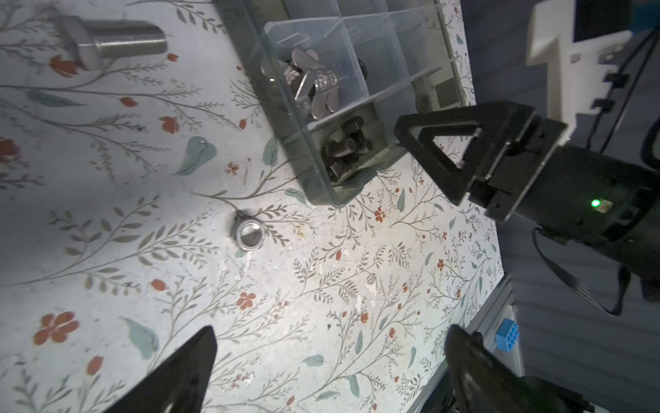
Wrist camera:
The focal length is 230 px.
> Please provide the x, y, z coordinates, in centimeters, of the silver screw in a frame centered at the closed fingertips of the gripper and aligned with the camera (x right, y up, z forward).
(-12.7, 14.2, 4.3)
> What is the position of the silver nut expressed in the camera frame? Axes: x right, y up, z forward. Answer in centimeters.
(-6.5, -2.1, 18.6)
